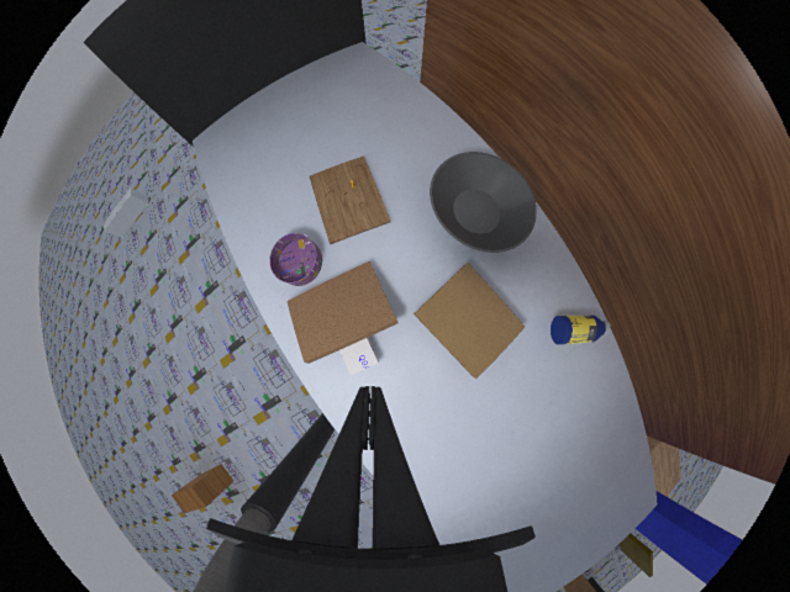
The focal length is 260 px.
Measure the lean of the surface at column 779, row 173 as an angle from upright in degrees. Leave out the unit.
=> 0
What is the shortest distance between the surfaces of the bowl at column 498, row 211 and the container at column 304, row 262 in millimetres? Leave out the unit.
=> 198
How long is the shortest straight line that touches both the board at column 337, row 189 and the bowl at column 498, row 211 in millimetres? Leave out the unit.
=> 82
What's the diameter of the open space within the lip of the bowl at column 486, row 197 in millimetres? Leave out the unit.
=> 182
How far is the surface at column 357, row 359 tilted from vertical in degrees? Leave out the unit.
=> 90
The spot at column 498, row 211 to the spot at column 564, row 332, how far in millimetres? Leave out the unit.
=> 250
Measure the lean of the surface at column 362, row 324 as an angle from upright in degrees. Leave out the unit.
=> 72
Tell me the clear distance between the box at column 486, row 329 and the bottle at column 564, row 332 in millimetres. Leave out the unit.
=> 70
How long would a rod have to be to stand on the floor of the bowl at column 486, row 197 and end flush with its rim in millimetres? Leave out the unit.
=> 55
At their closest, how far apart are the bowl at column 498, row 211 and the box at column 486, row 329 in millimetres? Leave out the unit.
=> 29
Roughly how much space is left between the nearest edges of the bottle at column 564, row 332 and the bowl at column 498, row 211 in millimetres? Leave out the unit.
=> 148
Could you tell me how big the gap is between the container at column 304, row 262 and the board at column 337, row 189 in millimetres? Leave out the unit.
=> 21
